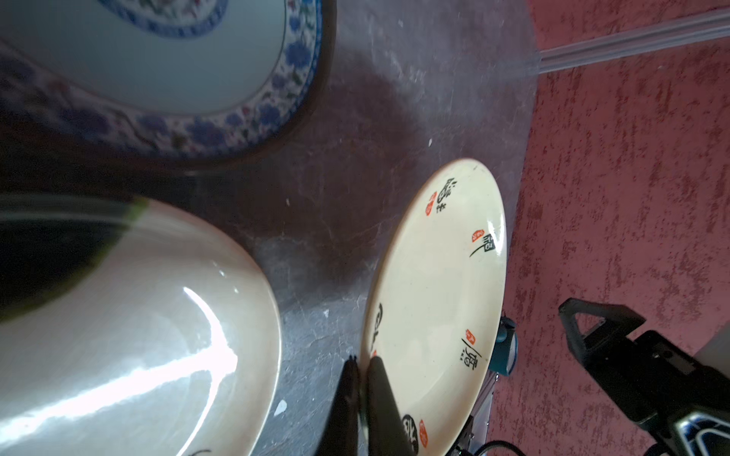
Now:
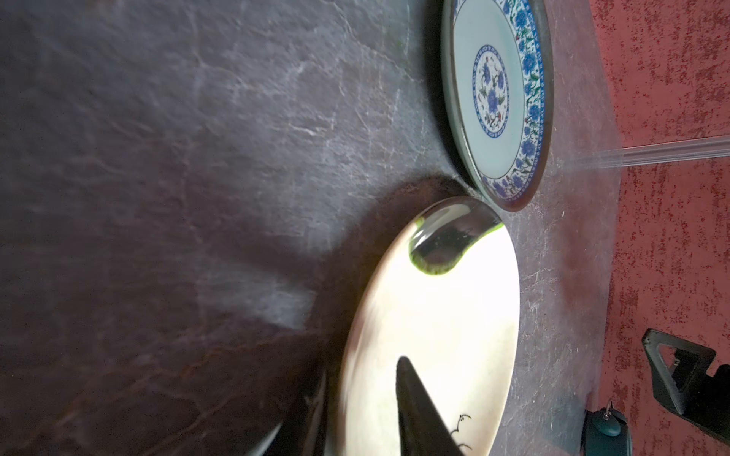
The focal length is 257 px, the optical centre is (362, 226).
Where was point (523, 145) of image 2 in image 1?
[288, 50]
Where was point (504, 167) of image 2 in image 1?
[238, 90]
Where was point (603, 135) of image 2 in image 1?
[508, 34]
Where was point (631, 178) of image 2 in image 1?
[549, 85]
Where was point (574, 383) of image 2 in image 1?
hidden
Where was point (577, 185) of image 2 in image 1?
[458, 102]
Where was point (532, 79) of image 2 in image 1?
out of view
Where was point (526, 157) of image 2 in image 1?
[294, 71]
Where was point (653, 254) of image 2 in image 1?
[559, 167]
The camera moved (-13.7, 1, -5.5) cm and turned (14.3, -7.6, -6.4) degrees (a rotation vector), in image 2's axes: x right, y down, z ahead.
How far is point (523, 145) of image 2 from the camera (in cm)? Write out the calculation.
Same point in image 1: (288, 50)
Lens distortion: small, but non-square pixels can throw off triangulation
Depth by eye ≈ 20.0 cm
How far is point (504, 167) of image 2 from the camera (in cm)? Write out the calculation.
Same point in image 1: (238, 90)
Lens distortion: small, but non-square pixels can throw off triangulation
Depth by eye ≈ 18.5 cm
